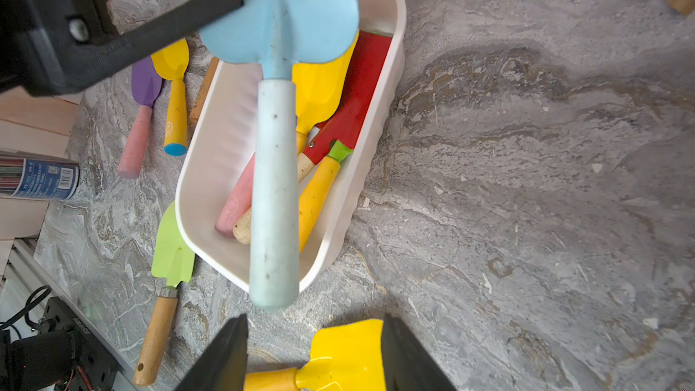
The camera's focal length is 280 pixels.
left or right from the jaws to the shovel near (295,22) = Left.
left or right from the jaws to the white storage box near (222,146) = Left.
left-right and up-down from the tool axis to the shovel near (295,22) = Left 1.1 cm / up 8.7 cm.
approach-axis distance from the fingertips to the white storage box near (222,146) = 19.9 cm.
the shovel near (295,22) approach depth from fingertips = 8.0 cm.
